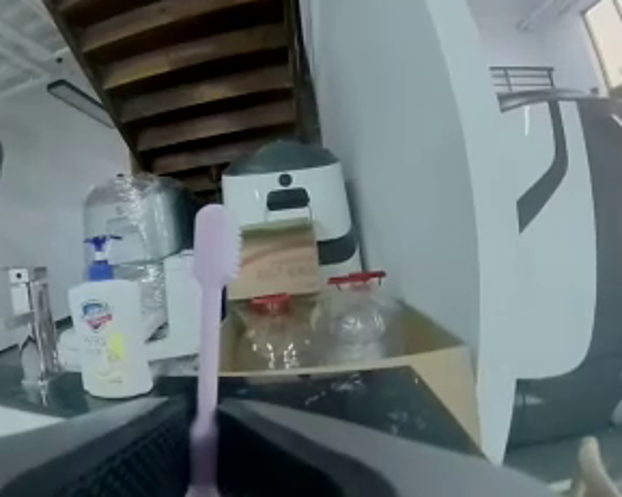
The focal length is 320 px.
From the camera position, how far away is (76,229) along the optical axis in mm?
2788

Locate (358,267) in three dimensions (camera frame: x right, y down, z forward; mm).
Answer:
(190, 77, 1332)

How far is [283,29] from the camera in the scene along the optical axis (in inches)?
62.96

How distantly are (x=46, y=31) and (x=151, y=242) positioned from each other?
6.766ft

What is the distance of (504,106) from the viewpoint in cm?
85.9

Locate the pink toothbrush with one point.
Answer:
(205, 418)

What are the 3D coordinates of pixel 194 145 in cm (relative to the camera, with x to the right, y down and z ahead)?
(-83.4, -77.7, 223.1)

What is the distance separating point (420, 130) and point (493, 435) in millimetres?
679

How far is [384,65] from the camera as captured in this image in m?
0.871

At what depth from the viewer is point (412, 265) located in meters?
0.936

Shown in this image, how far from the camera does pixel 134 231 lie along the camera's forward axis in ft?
4.213

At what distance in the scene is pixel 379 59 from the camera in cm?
88.7

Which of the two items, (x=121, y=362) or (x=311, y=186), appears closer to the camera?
(x=121, y=362)

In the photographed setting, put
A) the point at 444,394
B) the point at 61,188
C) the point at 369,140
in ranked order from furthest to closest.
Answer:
the point at 61,188 → the point at 369,140 → the point at 444,394

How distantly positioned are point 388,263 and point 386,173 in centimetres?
30.6

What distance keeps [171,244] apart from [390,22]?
3.857 ft

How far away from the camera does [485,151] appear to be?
589mm

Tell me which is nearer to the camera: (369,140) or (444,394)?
(444,394)
